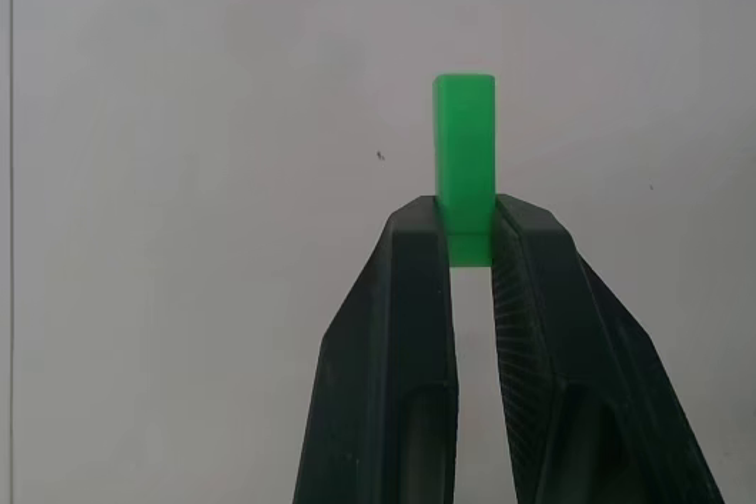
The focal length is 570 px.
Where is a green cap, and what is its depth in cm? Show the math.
Pixel: (464, 147)
Edges: (464, 74), (464, 266)
Size in pixels = 266 − 74 = 192 px
Physical size ≈ 3.2 cm
Distance = focal length × physical size ÷ size in pixels = 570 × 3.2 ÷ 192 = 9.5 cm
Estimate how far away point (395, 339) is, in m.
0.063
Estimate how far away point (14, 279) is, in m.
0.239
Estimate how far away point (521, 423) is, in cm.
7.2
